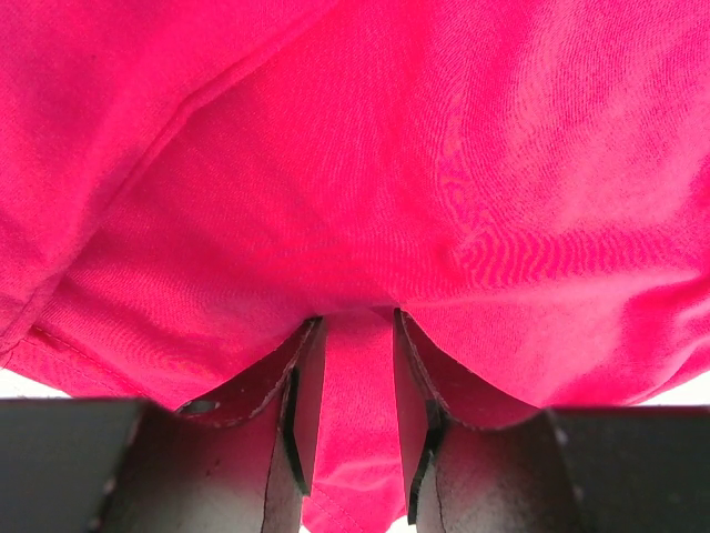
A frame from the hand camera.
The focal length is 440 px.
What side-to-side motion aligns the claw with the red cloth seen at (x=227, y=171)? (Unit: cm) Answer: Left 3.4 cm.
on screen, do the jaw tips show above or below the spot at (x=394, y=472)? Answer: Above.
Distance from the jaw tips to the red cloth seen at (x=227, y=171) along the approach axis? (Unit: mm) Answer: 13 mm.
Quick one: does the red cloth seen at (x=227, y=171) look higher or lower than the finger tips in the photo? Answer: Higher.
